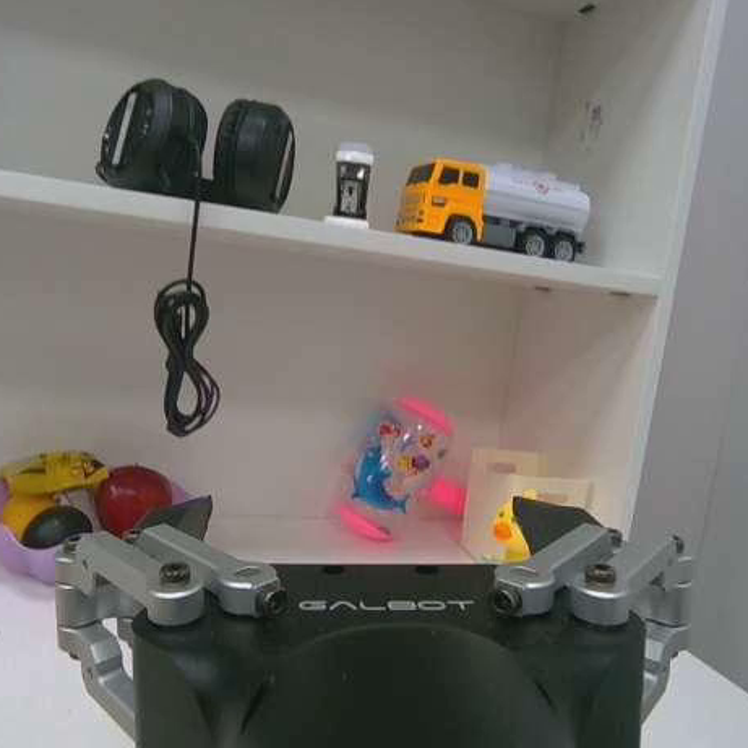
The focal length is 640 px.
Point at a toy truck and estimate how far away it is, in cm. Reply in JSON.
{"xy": [505, 205], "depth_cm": 64.2}
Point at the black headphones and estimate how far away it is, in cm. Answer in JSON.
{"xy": [154, 135], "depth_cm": 49.2}
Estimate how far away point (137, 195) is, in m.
0.478
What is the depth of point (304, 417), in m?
0.793
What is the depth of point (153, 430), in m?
0.742
